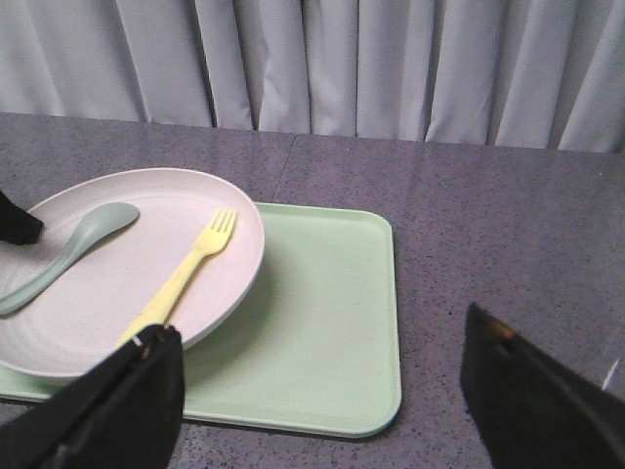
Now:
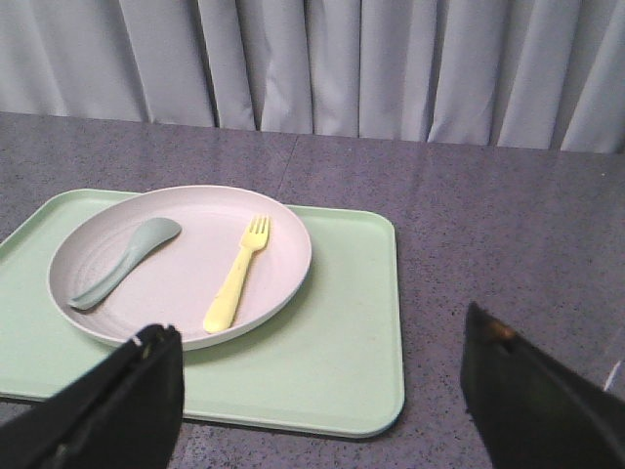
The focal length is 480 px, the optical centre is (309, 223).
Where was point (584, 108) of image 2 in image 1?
[582, 108]
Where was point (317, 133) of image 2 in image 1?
[315, 133]
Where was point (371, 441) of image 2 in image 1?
[368, 441]
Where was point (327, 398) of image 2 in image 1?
[324, 398]
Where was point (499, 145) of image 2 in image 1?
[497, 144]
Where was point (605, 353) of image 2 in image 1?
[603, 352]
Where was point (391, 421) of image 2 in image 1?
[387, 421]
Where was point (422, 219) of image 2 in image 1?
[419, 218]
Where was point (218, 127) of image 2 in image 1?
[215, 127]
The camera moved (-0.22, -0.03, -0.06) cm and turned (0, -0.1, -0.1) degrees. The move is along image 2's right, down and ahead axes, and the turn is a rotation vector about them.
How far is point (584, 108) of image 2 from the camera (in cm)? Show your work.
Same point in image 1: (582, 108)
Lens distortion: small
Without the rotation = (582, 108) rotated by (0, 0.1, 0.1) degrees = (583, 108)
Disparity in x = 583 - 584 = -1 px, too small to triangulate
Estimated depth ≈ 66.1 cm
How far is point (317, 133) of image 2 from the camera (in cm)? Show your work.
Same point in image 1: (315, 133)
Lens distortion: small
Without the rotation = (315, 133) rotated by (0, 0.1, 0.1) degrees = (316, 133)
Disparity in x = 316 - 317 = -1 px, too small to triangulate
Estimated depth ≈ 74.1 cm
